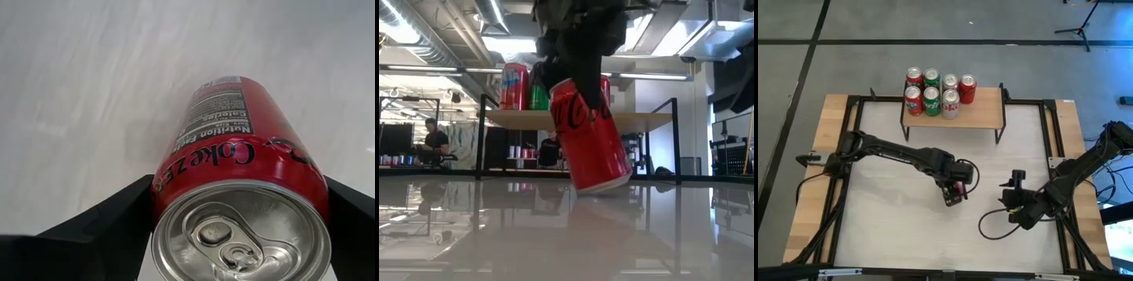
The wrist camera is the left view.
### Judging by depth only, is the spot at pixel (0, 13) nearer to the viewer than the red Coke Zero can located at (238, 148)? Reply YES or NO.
NO

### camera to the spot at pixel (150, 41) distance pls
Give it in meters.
0.180 meters

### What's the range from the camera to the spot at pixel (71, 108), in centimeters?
18.4 centimeters

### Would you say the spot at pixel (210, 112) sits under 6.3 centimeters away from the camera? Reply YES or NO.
NO

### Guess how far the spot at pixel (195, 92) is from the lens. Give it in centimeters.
16.8 centimeters

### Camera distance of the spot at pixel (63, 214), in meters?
0.194 meters

